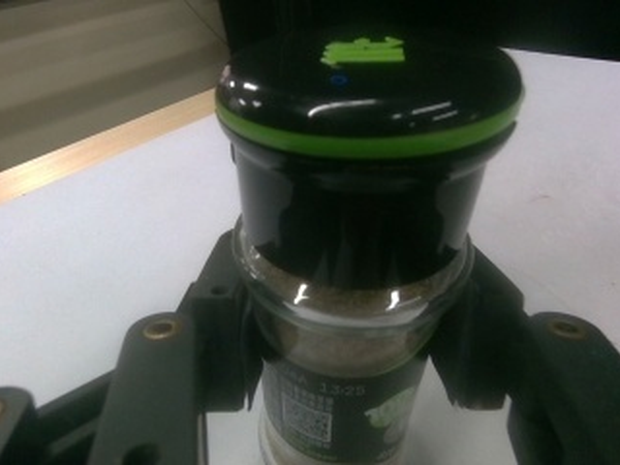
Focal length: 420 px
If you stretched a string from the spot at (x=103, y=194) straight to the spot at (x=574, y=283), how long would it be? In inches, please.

9.6 in

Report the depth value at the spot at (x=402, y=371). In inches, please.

2.9 in

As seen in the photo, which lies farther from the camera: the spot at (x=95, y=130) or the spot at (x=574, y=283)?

the spot at (x=95, y=130)

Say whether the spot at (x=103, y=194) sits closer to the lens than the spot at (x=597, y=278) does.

nope

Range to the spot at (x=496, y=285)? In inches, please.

2.9 in

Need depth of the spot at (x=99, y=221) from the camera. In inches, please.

8.8 in

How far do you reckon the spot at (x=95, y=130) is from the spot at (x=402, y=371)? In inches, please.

58.4 in

